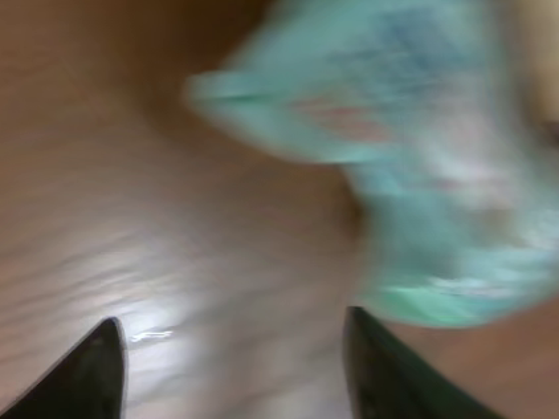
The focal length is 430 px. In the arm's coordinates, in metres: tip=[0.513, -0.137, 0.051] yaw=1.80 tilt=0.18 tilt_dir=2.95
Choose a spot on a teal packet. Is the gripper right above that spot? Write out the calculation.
Teal packet: at (400, 39)
Spot straight below the gripper: (212, 243)
Error right in the image ≈ 0.051 m
Error up in the image ≈ 0.067 m
Image right, in the arm's axes = (cos(yaw), sin(yaw)) = (cos(1.80), sin(1.80)) = (-0.227, 0.974)
Image up, in the arm's axes = (-sin(yaw), cos(yaw)) = (-0.974, -0.227)
Move = error right * image right + error up * image up = 0.051 * (-0.227, 0.974) + 0.067 * (-0.974, -0.227) = (-0.077, 0.034) m
Target = tip + move = (0.513, -0.137) + (-0.077, 0.034) = (0.436, -0.103) m
Length of the move = sqrt((-0.077)^2 + 0.034^2) = 0.084 m
Lined up (within 0.02 m)? 0.084 >= 0.02, so no
